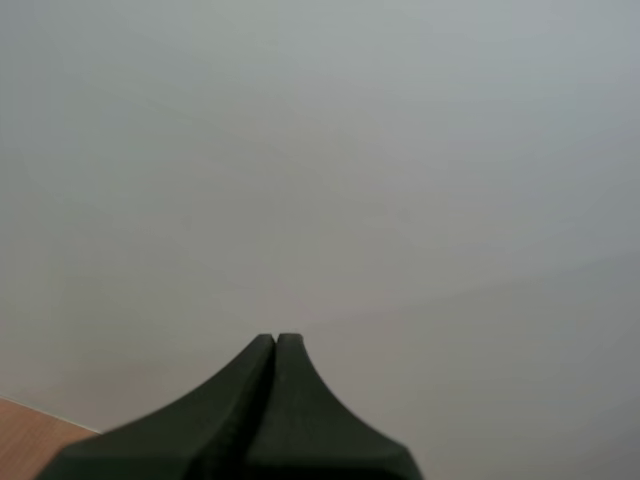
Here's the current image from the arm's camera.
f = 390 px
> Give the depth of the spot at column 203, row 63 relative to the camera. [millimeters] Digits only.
304
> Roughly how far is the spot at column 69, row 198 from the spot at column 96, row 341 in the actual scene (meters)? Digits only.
0.184
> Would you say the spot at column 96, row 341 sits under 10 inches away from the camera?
No.
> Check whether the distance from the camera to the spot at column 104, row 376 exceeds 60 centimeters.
No.
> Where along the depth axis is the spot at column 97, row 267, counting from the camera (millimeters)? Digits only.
410
